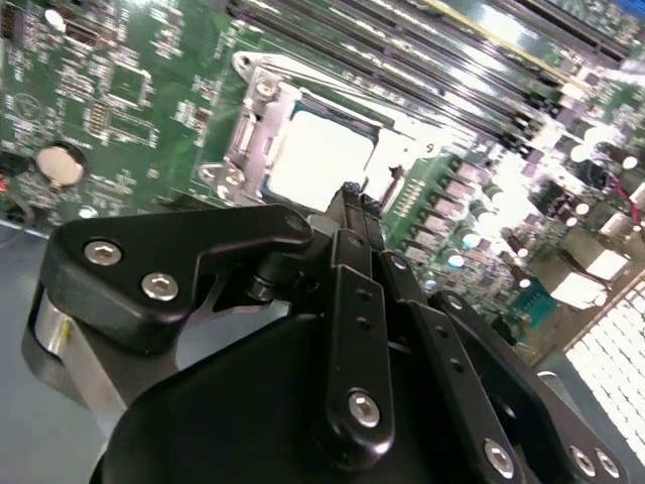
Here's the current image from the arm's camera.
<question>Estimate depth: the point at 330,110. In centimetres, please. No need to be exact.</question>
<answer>about 18 cm</answer>
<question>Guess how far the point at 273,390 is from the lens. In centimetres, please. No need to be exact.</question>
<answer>about 7 cm</answer>
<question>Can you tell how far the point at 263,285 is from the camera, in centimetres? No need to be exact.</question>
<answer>about 11 cm</answer>
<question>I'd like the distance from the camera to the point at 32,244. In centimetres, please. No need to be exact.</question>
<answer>about 20 cm</answer>
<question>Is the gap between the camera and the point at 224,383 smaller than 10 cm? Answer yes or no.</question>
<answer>yes</answer>
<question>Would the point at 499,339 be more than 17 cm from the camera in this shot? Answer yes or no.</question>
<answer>no</answer>
